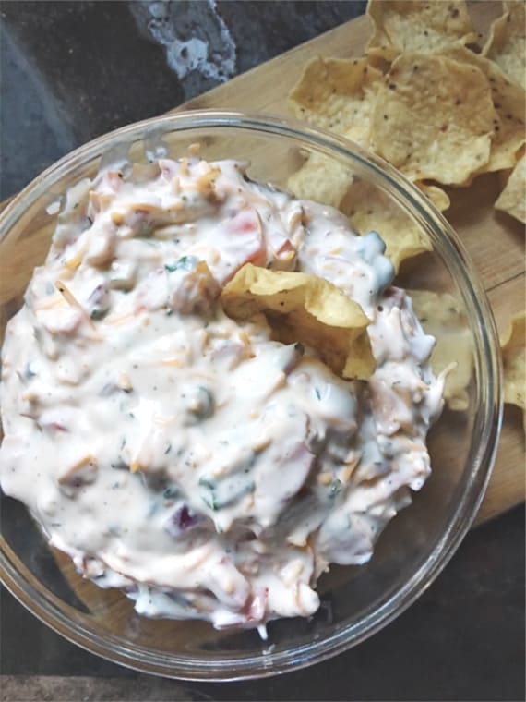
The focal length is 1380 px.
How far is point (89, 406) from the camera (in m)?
0.412
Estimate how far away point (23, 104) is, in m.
0.528
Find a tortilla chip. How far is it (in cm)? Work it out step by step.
Location: (305, 315)
Edges: (233, 276), (374, 359)
Size in the image = √((374 − 233)² + (359 − 276)²) = 164 px
Actual size ≈ 4.8 cm
Distance from the camera = focal length × actual size ÷ size in the image = 1380 × 4.8 ÷ 164 = 40.4 cm
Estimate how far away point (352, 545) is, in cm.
42.4
